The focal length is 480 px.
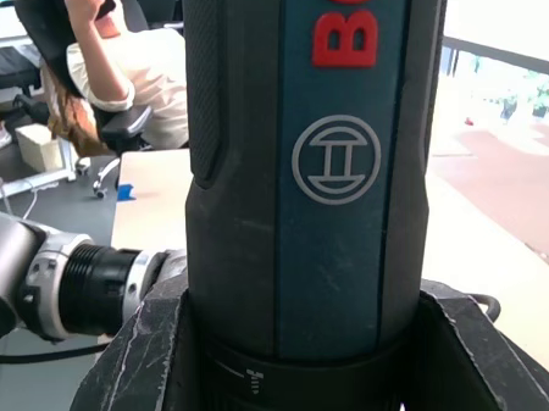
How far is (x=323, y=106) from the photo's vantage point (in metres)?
0.061

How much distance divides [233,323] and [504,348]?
0.038 metres

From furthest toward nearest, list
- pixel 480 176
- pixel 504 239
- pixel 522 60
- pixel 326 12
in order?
pixel 522 60, pixel 480 176, pixel 504 239, pixel 326 12

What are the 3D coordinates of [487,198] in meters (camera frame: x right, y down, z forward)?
(0.240, -0.008, 0.548)

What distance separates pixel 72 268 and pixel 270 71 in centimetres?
25.4

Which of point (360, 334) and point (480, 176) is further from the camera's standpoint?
point (480, 176)

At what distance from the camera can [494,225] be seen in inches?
19.38

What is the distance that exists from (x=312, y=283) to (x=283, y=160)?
0.69 inches

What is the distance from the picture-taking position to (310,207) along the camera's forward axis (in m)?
0.064

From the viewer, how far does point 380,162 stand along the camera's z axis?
0.064m

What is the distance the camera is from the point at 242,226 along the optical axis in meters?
0.066

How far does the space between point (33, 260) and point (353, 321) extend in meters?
0.264

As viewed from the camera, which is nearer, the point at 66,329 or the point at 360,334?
the point at 360,334

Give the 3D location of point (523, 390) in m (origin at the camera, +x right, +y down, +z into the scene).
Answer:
(0.031, 0.023, 0.060)

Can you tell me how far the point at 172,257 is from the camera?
0.959 ft

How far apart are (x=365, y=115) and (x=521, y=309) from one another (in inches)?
14.59

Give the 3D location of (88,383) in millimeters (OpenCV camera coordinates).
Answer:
(-24, 23, 61)

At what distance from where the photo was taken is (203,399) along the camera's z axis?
83mm

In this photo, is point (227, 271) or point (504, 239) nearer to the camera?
point (227, 271)

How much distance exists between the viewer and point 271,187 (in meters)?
0.063

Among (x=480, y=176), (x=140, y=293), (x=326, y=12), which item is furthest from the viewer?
(x=480, y=176)

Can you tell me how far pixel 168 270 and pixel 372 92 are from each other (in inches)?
9.43

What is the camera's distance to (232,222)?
0.066 metres
